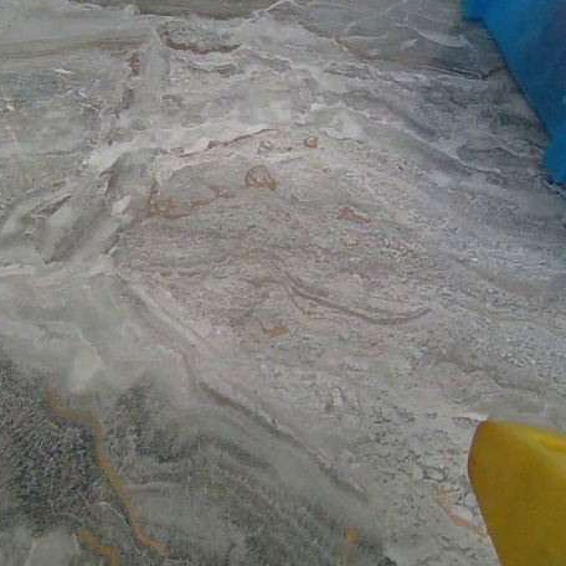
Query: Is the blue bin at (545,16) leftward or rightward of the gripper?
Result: Right
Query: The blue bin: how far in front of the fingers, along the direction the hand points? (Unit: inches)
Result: Around 7.2 inches
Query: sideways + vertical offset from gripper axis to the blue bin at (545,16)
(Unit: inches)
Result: 5.8 inches right and 3.2 inches up
